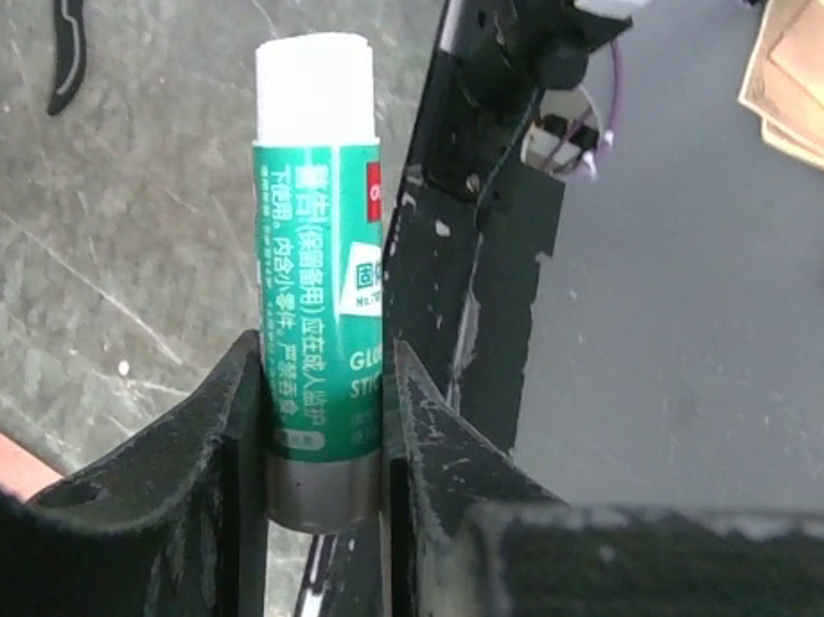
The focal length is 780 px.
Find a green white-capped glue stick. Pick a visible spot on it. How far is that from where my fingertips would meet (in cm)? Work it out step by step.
Where the fingertips would meet: pixel (334, 352), depth ≈ 14.9 cm
Green white-capped glue stick: pixel (318, 140), depth ≈ 10.9 cm
Forward = object depth - fingertip depth = 10.9 - 14.9 = -4.0 cm
Right of the fingertips ≈ -0.1 cm
Down from the fingertips ≈ -3.4 cm
Total distance = √(forward² + right² + down²) = √((-4.0)² + (-0.1)² + (-3.4)²) = 5.3 cm
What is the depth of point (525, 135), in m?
0.583
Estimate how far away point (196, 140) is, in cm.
50.2
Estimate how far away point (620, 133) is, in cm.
64.1
